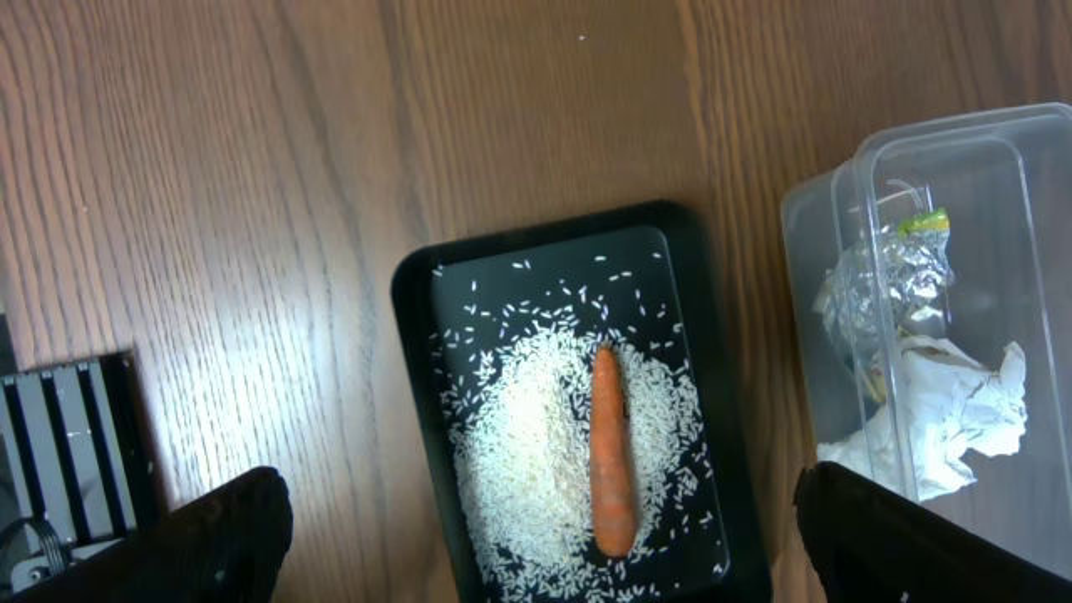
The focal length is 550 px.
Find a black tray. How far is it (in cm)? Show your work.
Pixel: (416, 335)
Edge pixels: (427, 458), (734, 397)
Apparent span = sqrt((734 - 427)^2 + (458 - 397)^2) = 313 px
Real span: about 20.6 cm
Distance from the camera = focal length * real span / apparent span = 550 * 20.6 / 313 = 36.2 cm
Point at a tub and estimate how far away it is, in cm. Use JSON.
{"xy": [1022, 185], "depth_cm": 32.0}
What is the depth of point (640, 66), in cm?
36.4
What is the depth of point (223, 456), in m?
0.34
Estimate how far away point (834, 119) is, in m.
0.38
